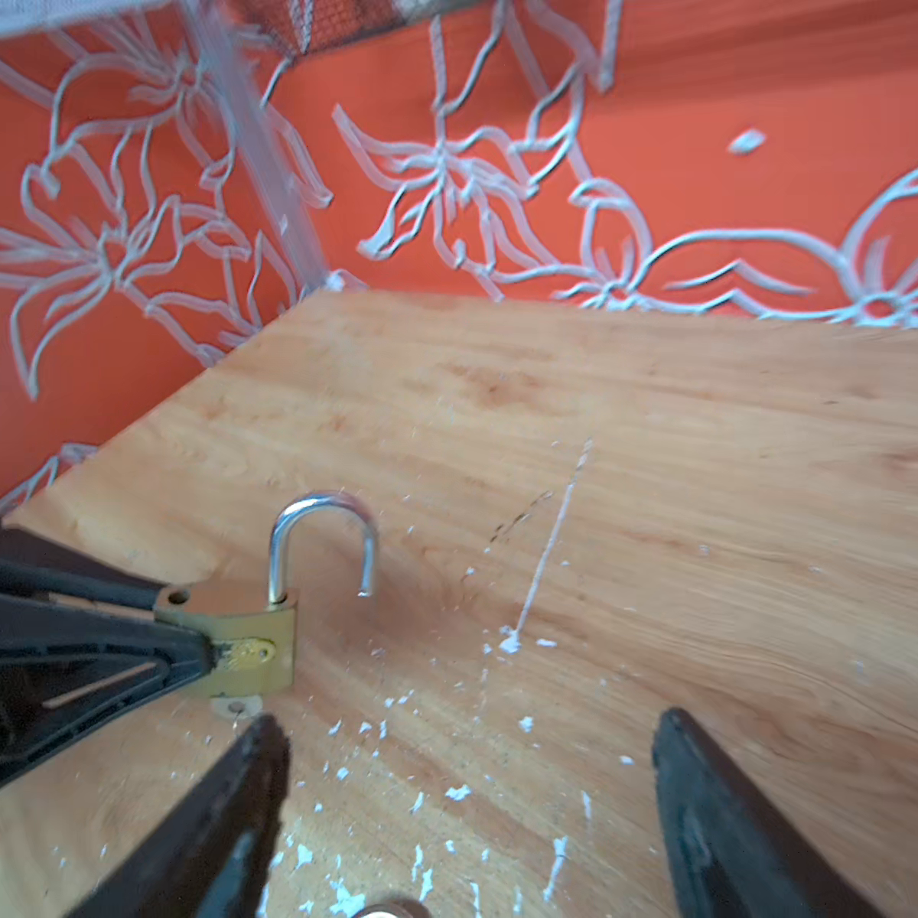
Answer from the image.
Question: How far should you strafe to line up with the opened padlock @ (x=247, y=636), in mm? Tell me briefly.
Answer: Around 81mm to the left.

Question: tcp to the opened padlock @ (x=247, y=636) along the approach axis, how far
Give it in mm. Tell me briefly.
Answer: 80mm forward.

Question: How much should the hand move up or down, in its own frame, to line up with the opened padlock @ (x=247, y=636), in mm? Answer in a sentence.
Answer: Shift 58mm down.

